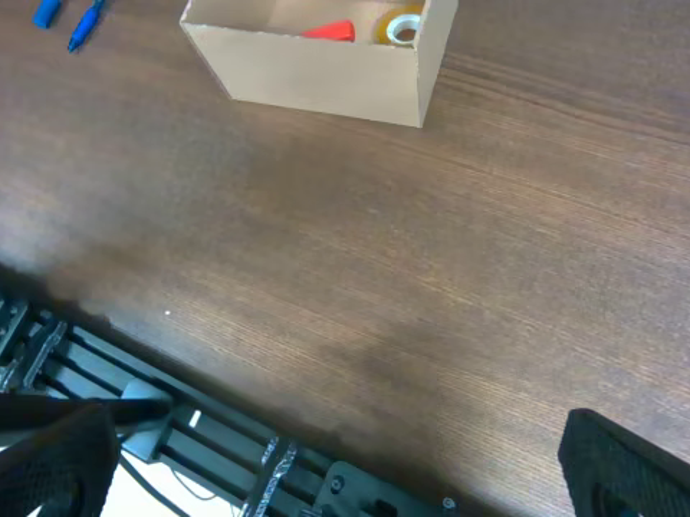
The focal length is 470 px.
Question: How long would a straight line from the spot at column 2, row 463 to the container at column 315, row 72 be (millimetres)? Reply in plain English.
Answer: The actual distance between the spot at column 2, row 463 and the container at column 315, row 72 is close to 350 mm.

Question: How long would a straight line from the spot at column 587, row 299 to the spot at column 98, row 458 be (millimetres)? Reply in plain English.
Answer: The actual distance between the spot at column 587, row 299 and the spot at column 98, row 458 is close to 339 mm.

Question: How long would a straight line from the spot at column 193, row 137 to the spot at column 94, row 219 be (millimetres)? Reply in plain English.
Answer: The actual distance between the spot at column 193, row 137 and the spot at column 94, row 219 is close to 126 mm.

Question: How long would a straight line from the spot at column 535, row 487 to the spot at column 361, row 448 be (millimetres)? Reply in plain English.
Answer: The actual distance between the spot at column 535, row 487 and the spot at column 361, row 448 is close to 121 mm.

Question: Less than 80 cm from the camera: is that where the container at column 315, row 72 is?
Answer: Yes.

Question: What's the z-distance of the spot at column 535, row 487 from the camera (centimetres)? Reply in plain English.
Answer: The distance from the camera to the spot at column 535, row 487 is 31.4 cm.

